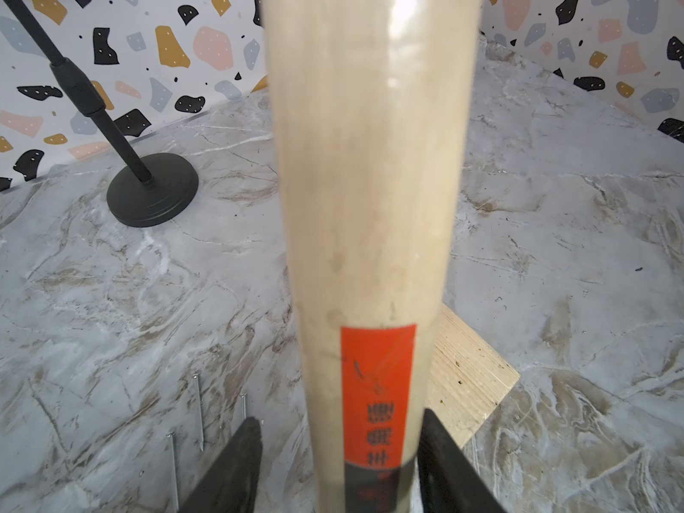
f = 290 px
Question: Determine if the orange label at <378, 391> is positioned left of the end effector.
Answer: No

